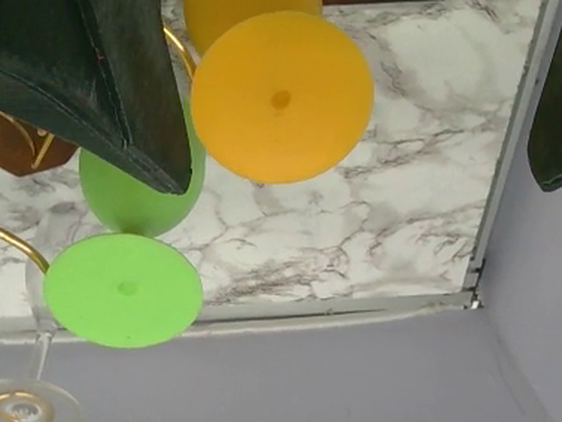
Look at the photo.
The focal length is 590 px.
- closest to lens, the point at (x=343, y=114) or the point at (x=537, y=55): The point at (x=343, y=114)
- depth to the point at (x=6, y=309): 625 millimeters
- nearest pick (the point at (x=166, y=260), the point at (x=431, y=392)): The point at (x=166, y=260)
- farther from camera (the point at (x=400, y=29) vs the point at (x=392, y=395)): The point at (x=392, y=395)
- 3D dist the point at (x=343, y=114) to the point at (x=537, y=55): 385 millimeters
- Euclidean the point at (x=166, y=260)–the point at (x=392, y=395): 417 millimeters
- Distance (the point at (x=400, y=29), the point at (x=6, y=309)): 482 millimeters
